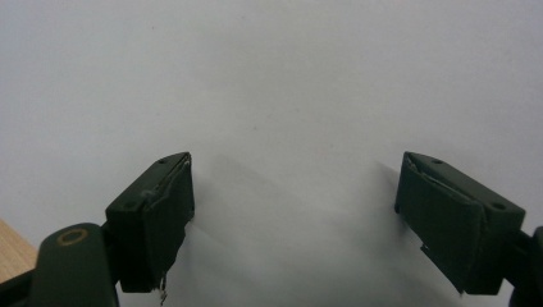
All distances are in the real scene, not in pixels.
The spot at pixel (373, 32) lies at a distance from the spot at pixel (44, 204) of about 160 millimeters.
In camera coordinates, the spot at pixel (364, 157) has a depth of 117 millimeters.
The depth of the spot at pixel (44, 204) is 114 millimeters.
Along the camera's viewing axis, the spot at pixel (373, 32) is 126 millimeters out.
